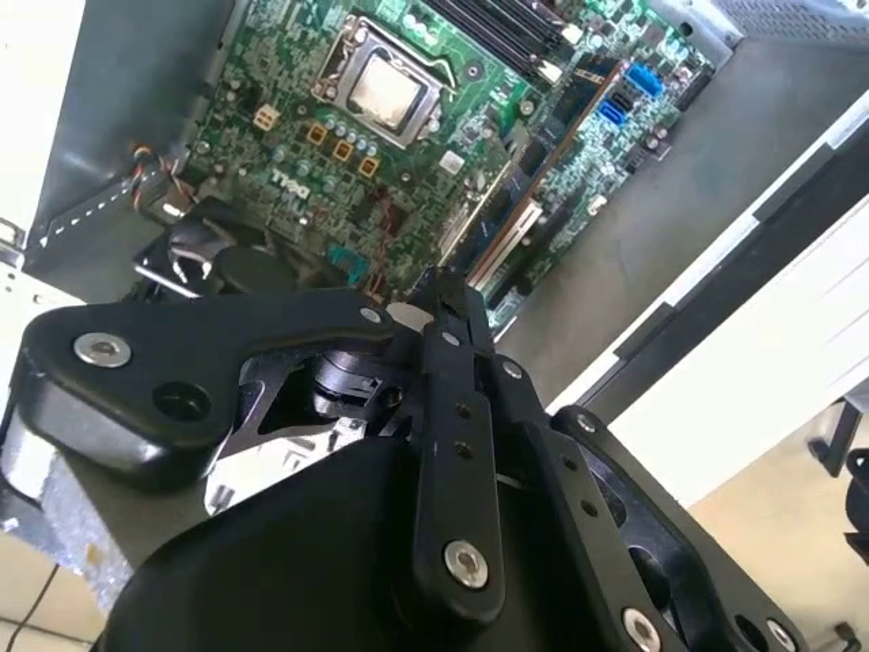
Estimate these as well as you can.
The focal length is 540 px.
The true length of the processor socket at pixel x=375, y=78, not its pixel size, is 7.3 cm.
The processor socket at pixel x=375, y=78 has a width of 5.0 cm.
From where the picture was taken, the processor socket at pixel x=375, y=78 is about 31.5 cm away.
